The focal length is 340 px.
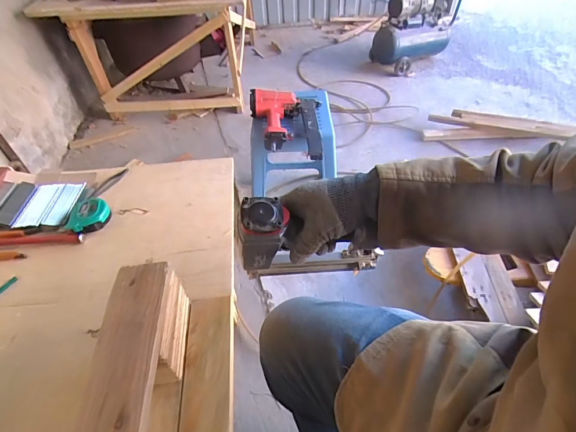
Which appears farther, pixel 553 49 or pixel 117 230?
pixel 553 49

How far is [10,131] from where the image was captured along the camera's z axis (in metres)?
1.374

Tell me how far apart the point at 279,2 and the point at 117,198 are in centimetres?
210.2

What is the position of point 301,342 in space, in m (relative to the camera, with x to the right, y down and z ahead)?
(0.022, 0.215, 0.581)

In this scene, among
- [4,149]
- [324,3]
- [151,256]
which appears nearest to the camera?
[151,256]

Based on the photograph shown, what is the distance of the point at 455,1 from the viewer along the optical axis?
2125mm

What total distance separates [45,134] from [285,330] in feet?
5.233

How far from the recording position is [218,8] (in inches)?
54.77

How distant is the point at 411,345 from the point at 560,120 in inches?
71.09

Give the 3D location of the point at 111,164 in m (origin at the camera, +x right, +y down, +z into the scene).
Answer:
(-0.890, -0.262, 1.719)

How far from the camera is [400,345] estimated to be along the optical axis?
476 mm

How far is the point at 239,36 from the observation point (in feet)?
5.790

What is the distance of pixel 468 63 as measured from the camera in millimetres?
2052

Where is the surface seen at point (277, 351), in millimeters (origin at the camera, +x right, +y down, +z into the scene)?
(-19, 239, 601)

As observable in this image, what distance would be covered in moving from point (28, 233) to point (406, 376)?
2.222 feet

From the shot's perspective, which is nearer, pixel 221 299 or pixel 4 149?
pixel 221 299

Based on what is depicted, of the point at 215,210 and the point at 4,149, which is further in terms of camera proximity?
the point at 4,149

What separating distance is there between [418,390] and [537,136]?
64.60 inches

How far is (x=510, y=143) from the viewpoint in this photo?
159.9 centimetres

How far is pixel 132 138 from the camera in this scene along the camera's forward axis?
179.8 cm

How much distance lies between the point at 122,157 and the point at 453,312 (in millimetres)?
1648

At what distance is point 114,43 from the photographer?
1.681 meters

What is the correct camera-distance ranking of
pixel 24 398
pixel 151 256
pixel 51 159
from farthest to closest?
1. pixel 51 159
2. pixel 151 256
3. pixel 24 398
